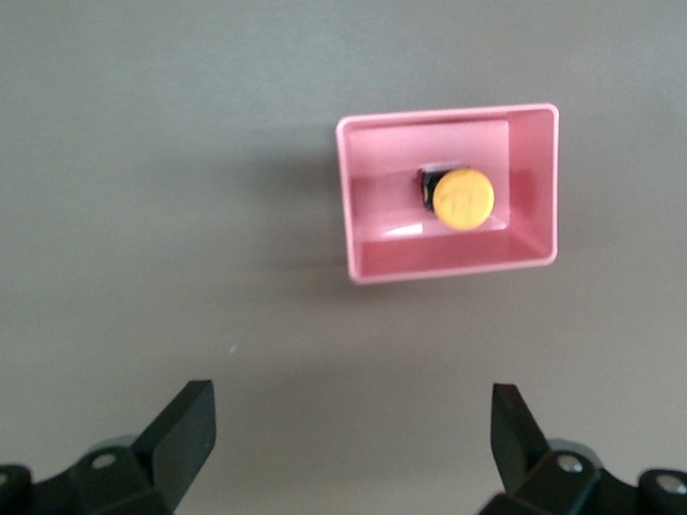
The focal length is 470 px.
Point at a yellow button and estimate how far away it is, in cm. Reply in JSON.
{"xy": [463, 200], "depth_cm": 29.8}
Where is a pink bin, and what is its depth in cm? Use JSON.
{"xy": [398, 239], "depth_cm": 38.2}
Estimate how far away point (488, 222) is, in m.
0.39
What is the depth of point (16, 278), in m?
0.35
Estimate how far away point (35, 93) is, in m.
0.33
